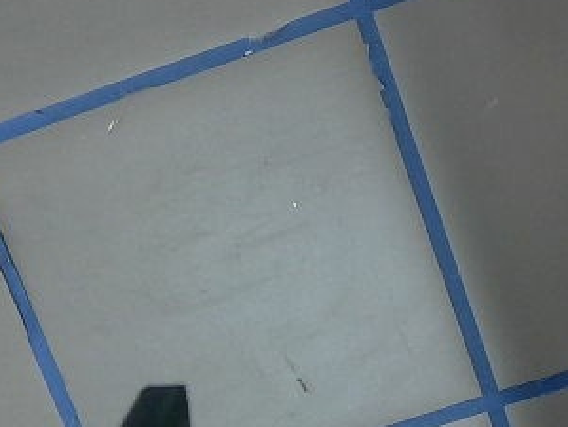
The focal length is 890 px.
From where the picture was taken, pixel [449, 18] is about 470 mm away.
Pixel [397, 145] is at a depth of 488 mm.
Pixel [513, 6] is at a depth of 464 mm.
